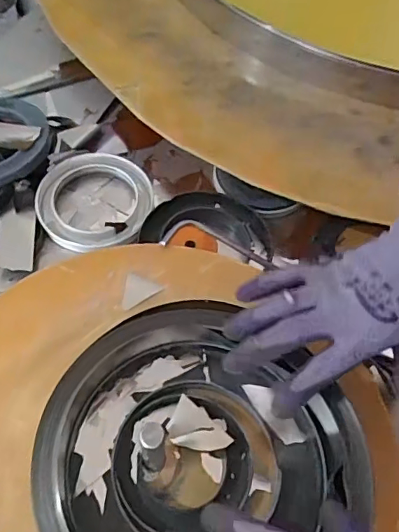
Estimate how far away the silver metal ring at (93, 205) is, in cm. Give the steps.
Opposite edges: (34, 203), (155, 203)
Real size ≈ 14.2 cm
Size in the image = 155 - 34 = 121 px
Focal length ≈ 510 px
Distance = focal length × real size / size in the image = 510 × 14.2 / 121 = 59.9 cm
